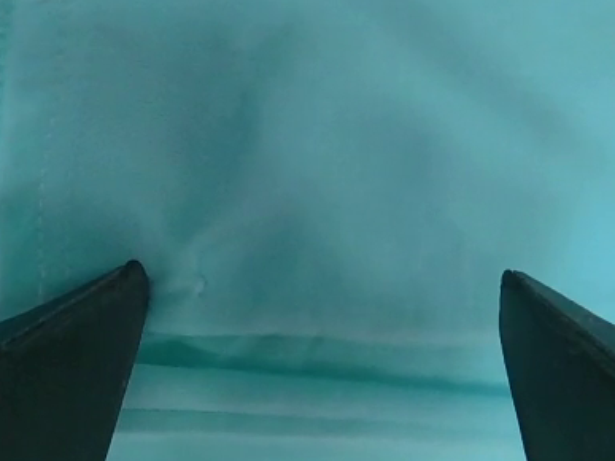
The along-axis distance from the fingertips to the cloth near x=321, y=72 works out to 3 centimeters.
